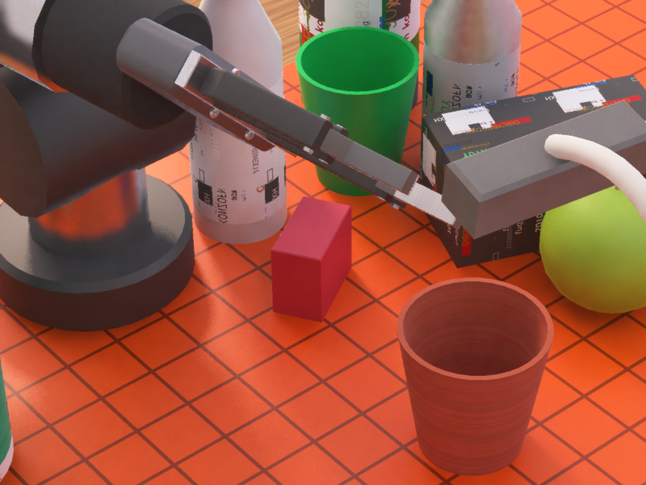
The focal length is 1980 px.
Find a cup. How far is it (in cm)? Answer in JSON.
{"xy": [360, 70], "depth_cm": 121.1}
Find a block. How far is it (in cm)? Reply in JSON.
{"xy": [312, 259], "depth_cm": 108.3}
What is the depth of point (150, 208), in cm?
113.7
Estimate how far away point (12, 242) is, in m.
1.11
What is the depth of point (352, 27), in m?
1.20
